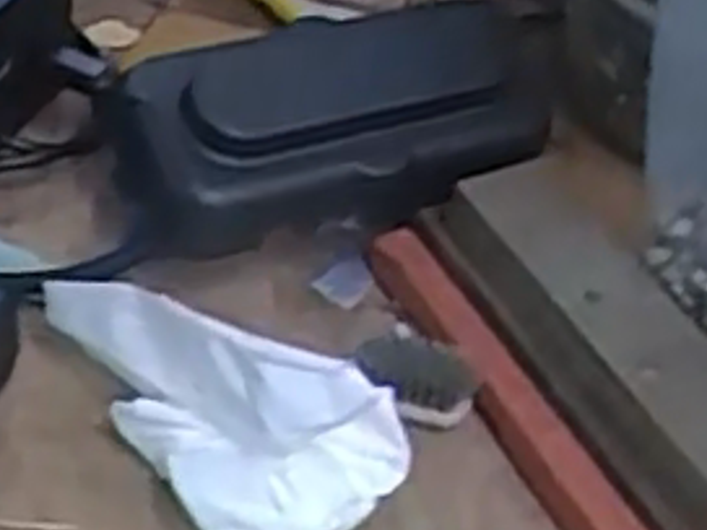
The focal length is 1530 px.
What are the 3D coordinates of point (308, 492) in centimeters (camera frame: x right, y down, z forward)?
(-0.9, 4.7, 31.4)

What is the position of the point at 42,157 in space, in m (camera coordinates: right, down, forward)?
(-0.080, -0.028, 0.392)

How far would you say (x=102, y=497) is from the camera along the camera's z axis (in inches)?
12.84

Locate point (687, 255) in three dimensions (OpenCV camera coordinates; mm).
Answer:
(78, -2, 370)

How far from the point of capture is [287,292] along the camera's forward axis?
38.3 centimetres

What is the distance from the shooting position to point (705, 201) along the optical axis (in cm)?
37.8

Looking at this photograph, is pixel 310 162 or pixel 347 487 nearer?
pixel 347 487

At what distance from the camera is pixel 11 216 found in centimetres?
38.3

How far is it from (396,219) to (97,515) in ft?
0.35

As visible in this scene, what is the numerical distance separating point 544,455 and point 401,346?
0.04m

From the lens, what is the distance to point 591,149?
0.43 metres

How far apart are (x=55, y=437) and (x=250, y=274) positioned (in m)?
0.07

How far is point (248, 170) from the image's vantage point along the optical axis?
1.163 feet

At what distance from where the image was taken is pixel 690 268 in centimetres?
36.8

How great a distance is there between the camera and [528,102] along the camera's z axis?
0.38 m

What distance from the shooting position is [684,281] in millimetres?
366

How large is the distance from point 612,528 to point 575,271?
0.06 metres

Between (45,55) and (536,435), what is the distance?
0.524 feet

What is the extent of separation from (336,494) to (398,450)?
0.02m
